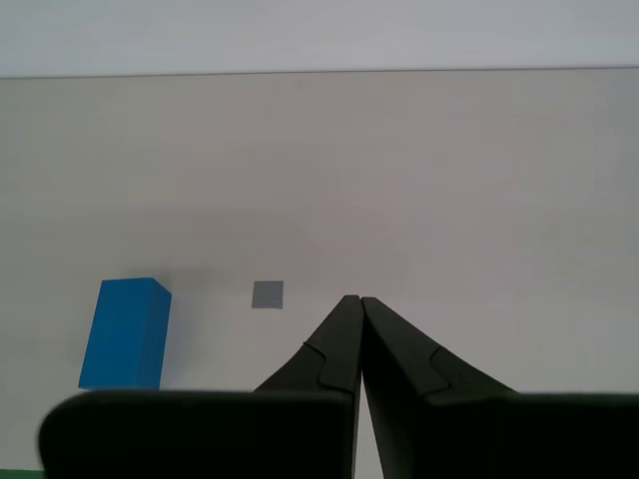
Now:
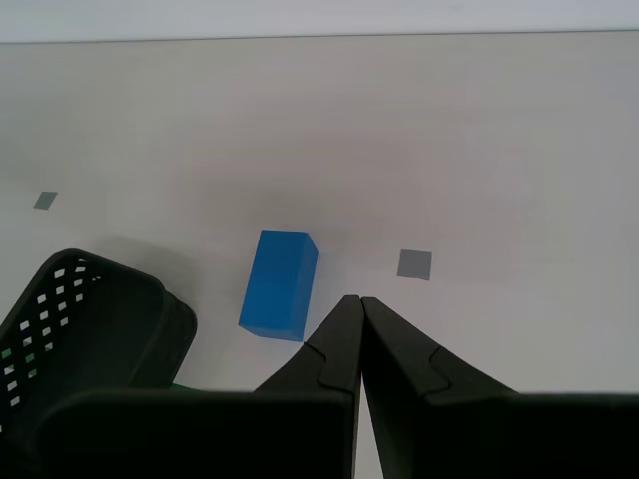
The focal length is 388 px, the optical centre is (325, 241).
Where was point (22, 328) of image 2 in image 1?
out of view
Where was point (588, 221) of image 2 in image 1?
[415, 236]
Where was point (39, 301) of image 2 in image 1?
out of view
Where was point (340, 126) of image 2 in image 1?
[190, 164]
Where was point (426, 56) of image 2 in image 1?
[269, 94]
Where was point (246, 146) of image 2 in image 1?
[89, 190]
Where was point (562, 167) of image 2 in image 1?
[391, 190]
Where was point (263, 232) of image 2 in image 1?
[104, 282]
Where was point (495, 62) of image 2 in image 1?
[330, 98]
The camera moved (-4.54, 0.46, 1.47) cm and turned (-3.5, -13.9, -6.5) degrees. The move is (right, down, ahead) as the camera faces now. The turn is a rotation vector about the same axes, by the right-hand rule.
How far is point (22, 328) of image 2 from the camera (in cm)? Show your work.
Match in image 1: out of view, so can't triangulate
Estimated depth ≈ 32.2 cm
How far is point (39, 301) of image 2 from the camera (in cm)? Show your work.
Match in image 1: out of view, so can't triangulate
Estimated depth ≈ 33.1 cm
